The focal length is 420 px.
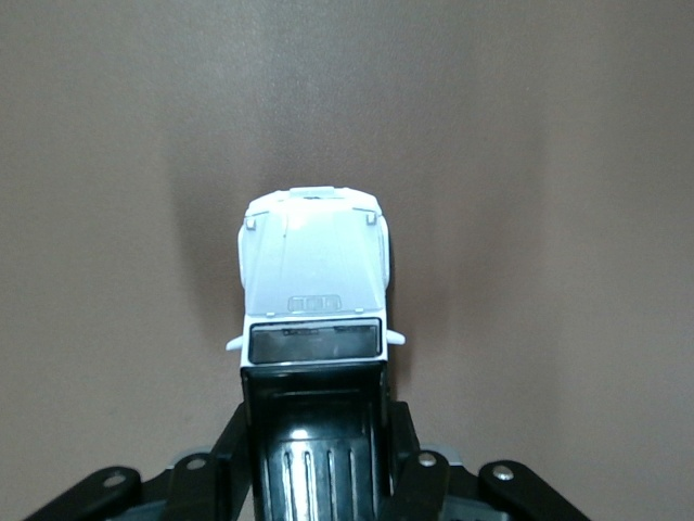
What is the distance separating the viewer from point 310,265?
5.24 inches

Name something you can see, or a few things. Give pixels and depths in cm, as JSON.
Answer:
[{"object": "white jeep toy", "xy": [315, 284], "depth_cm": 13.3}]

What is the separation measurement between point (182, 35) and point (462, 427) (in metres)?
0.189

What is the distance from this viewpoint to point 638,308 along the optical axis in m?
0.173

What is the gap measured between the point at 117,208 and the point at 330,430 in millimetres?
115

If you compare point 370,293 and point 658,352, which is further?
point 658,352

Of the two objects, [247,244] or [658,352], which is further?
[658,352]

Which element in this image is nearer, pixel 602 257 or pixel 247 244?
pixel 247 244

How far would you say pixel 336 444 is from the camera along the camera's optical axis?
4.88 inches

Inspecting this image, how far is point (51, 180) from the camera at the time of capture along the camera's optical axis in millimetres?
158

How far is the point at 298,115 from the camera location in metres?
0.157

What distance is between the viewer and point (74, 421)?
0.567ft

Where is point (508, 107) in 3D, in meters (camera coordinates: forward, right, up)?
(0.159, 0.060, 0.060)

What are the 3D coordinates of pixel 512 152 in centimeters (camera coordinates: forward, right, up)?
(16.2, 6.3, 4.4)

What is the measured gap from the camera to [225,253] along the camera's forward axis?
16.4cm

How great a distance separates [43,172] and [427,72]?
0.149 m

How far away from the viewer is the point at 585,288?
6.74 inches

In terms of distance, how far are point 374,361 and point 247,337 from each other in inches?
1.54
